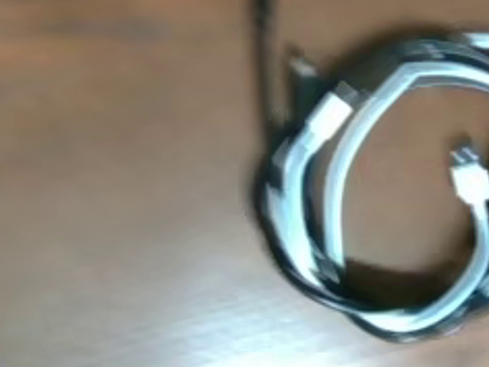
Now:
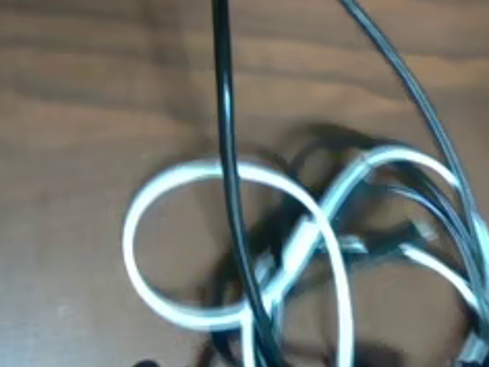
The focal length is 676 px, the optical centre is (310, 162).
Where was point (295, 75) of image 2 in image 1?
out of view
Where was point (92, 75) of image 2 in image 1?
out of view
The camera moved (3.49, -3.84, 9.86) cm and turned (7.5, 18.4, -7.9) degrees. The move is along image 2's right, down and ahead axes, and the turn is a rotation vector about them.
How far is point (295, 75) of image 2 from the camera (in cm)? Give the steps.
Match in image 1: out of view, so can't triangulate
Depth ≈ 26.4 cm
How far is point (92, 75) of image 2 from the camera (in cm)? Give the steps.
Match in image 1: out of view, so can't triangulate
Depth ≈ 22.5 cm
